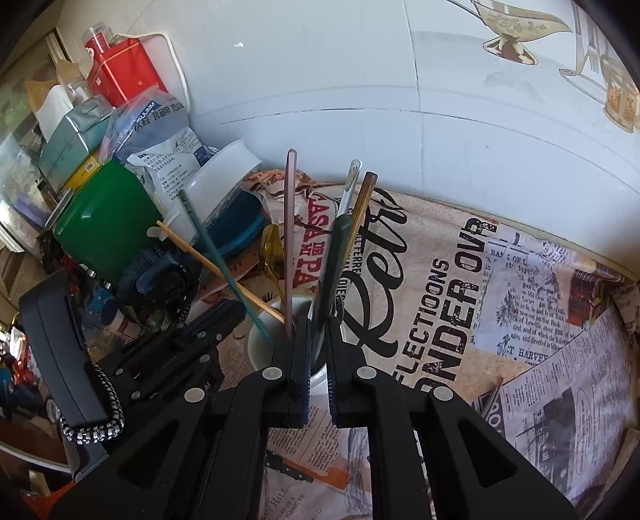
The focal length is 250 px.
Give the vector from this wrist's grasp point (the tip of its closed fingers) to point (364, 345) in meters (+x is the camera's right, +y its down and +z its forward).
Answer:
(0.059, 0.057, 0.144)

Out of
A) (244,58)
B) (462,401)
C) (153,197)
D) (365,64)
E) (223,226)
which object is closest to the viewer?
(462,401)

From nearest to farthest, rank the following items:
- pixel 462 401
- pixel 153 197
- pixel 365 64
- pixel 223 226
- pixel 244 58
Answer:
1. pixel 462 401
2. pixel 365 64
3. pixel 244 58
4. pixel 153 197
5. pixel 223 226

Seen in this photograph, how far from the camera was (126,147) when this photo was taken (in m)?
0.232

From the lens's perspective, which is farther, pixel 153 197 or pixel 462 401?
pixel 153 197

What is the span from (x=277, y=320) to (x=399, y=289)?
0.163m

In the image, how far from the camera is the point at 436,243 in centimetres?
31.7

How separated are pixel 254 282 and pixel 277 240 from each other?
0.565ft

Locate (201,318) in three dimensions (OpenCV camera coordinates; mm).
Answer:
(-84, 41, 171)

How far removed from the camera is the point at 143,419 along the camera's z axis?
8.0 centimetres

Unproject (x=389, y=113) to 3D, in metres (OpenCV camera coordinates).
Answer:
(0.088, -0.172, 0.235)

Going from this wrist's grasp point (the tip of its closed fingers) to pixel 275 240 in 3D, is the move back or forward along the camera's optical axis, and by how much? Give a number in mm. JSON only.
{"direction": "forward", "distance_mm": 86}

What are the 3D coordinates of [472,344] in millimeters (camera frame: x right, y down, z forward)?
(184, 92, 232)

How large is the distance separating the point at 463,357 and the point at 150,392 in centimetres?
29.1

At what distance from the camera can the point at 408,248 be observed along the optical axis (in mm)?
326

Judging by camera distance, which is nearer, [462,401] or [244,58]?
[462,401]

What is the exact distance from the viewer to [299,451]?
0.220 meters

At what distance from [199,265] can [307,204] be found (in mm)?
205

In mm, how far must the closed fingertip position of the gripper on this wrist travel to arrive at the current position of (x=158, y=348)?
116

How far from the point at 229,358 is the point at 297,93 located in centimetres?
36.5

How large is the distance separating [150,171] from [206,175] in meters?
0.091

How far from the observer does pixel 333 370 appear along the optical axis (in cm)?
8.1

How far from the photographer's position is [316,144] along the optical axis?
328 mm

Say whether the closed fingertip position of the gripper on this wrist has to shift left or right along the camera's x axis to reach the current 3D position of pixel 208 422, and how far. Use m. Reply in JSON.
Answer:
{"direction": "left", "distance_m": 0.033}

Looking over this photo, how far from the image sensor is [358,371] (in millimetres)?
77

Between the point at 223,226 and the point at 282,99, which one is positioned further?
the point at 223,226

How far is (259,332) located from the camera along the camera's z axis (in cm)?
22.3
